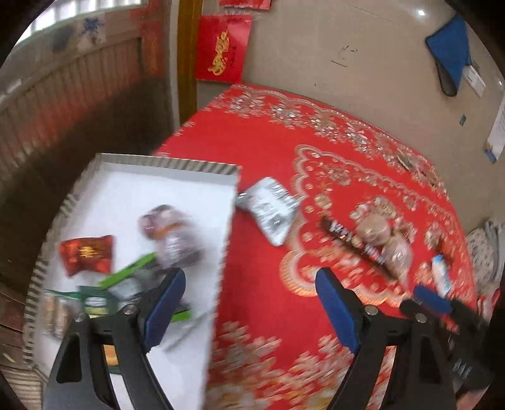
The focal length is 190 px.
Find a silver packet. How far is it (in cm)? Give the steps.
Position in the image: (268, 208)
Edges: (251, 186), (291, 228)
Apparent span = √((291 - 251)² + (228 - 186)²) = 58 px
Real span ≈ 7.3 cm
Distance = focal length · real span / apparent span = 190 · 7.3 / 58 = 23.9 cm
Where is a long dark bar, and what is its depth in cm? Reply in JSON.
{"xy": [353, 246], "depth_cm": 22.5}
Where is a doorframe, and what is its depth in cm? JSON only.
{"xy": [186, 63], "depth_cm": 45.9}
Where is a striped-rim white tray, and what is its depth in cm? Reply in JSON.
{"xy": [189, 166], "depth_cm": 23.1}
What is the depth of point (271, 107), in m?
0.428
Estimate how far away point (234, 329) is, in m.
0.164
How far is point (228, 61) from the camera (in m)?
0.466
